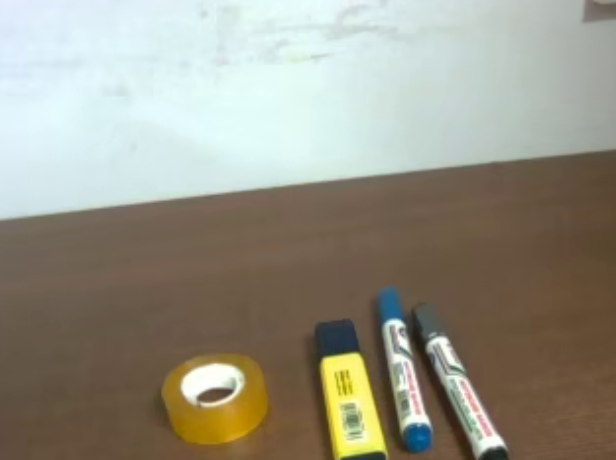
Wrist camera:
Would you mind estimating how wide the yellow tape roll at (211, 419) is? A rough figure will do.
Best guess: 5 cm.
